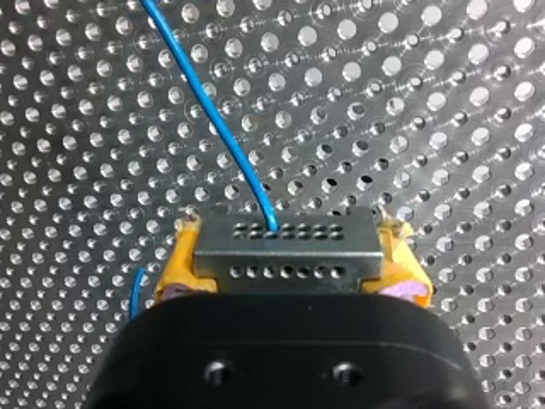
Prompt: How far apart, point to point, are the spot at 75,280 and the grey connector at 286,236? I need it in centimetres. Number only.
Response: 29.5

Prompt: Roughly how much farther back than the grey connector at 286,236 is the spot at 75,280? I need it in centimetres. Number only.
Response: 25.2

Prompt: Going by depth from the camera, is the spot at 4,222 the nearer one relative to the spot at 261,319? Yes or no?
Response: no

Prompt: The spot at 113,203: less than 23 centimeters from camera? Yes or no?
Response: no

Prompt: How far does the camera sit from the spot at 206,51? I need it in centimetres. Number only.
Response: 27.8

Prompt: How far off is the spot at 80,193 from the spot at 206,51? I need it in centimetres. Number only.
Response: 13.2

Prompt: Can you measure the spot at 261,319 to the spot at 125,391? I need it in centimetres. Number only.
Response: 2.3

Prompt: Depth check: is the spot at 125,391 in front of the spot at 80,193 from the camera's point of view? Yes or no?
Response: yes

